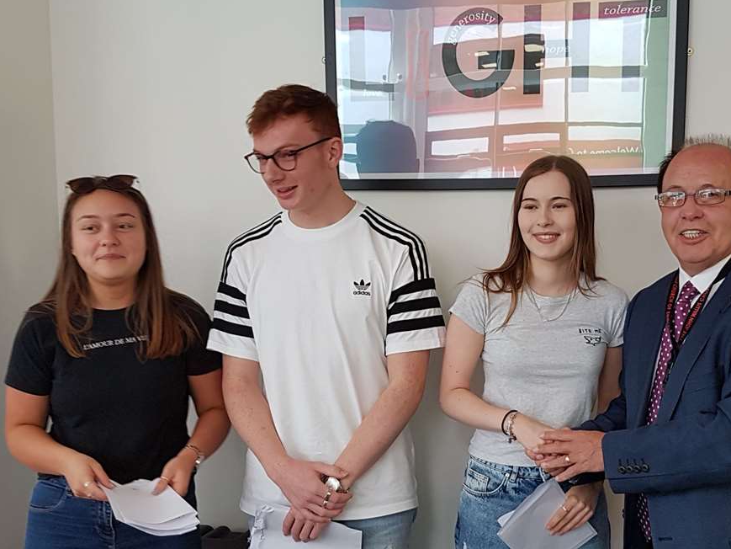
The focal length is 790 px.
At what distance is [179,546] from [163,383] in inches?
15.6

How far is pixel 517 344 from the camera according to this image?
71.5 inches

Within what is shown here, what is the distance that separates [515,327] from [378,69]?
937 millimetres

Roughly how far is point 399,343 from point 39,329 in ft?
2.73

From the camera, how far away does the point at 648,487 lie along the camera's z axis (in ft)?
4.95

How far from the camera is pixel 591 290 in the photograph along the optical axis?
184cm

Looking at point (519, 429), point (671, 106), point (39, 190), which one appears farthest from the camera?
point (39, 190)

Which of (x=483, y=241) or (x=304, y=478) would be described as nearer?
(x=304, y=478)

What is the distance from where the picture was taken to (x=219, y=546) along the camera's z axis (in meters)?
2.25

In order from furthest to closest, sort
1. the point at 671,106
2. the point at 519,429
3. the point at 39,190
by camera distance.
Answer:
1. the point at 39,190
2. the point at 671,106
3. the point at 519,429

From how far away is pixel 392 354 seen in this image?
6.17 feet

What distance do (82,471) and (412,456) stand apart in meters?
0.76

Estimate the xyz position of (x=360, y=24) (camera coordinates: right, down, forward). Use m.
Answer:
(-0.01, -0.73, 2.35)

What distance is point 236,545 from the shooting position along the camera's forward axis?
2240 millimetres

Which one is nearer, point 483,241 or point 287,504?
point 287,504

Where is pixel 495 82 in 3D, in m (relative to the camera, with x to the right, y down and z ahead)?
(0.37, -0.55, 2.26)

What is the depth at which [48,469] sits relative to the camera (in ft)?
6.18

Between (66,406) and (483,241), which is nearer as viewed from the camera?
(66,406)

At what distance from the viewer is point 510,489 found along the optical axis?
179cm

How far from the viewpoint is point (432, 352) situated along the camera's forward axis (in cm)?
230

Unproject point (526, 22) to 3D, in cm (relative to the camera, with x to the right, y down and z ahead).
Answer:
(46, -71, 222)

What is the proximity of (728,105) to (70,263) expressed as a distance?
5.73ft

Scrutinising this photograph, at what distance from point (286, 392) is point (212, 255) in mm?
754
